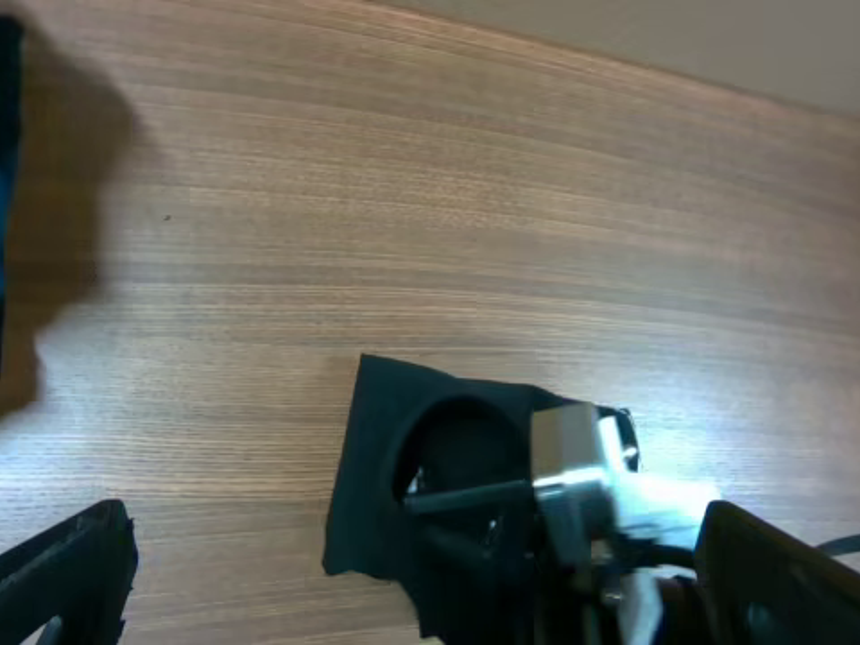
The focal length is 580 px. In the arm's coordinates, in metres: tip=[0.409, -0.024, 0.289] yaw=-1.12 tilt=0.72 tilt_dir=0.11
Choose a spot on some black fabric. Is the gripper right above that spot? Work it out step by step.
Black fabric: pixel (438, 423)
Going straight down, the gripper lands at: (286, 470)
Error right in the picture ≈ 0.104 m
Error up in the picture ≈ 0.032 m
Picture right, in the arm's axes = (cos(yaw), sin(yaw)) = (cos(-1.12), sin(-1.12)) = (0.436, -0.900)
Picture up, in the arm's axes = (-sin(yaw), cos(yaw)) = (0.900, 0.436)
Move = error right × picture right + error up × picture up = 0.104 × (0.436, -0.900) + 0.032 × (0.900, 0.436) = (0.074, -0.080) m
Target = tip + move = (0.409, -0.024) + (0.074, -0.080) = (0.483, -0.104) m
Distance to move = √(0.074² + (-0.080)²) = 0.109 m
Lined up (within 0.02 m)? 0.109 ≥ 0.02, so no
